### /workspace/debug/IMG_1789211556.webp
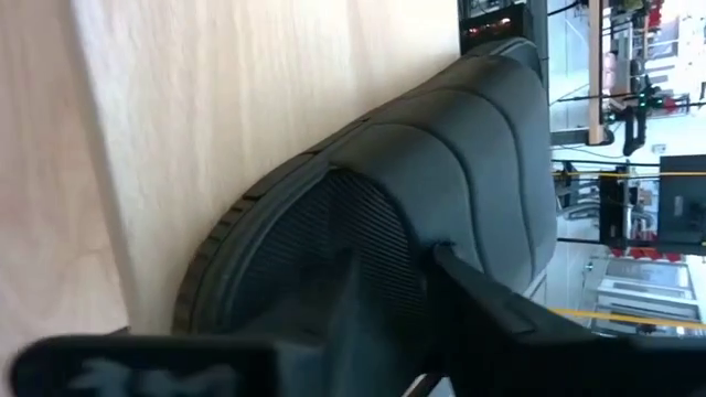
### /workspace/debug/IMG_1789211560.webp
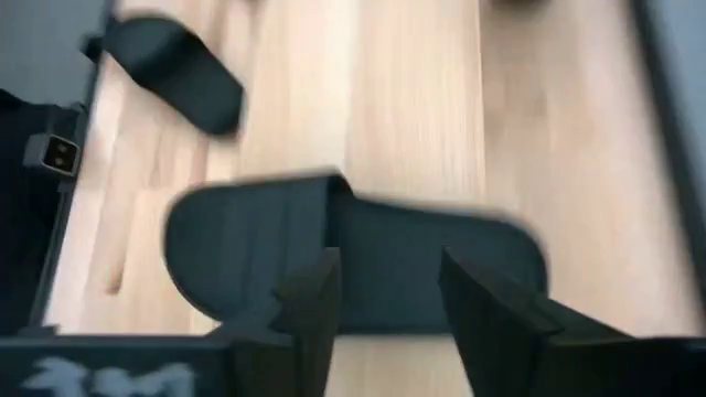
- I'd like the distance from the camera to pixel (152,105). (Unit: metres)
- Approximately 0.501 meters.
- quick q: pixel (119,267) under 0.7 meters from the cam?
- Yes.
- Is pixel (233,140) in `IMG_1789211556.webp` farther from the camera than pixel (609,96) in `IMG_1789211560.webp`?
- No.
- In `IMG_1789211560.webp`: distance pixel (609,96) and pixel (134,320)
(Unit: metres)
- Approximately 0.634 meters.
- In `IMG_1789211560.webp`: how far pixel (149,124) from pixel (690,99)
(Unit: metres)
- Approximately 0.687 meters.
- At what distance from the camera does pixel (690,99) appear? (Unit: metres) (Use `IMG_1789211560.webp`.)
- Approximately 0.413 meters.
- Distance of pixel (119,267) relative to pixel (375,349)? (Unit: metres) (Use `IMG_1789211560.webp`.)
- Approximately 0.330 meters.
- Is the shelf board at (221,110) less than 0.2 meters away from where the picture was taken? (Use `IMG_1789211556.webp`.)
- Yes.
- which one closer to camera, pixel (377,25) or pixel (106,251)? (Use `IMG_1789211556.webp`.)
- Pixel (377,25).
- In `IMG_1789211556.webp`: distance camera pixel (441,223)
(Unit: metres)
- Approximately 0.113 meters.
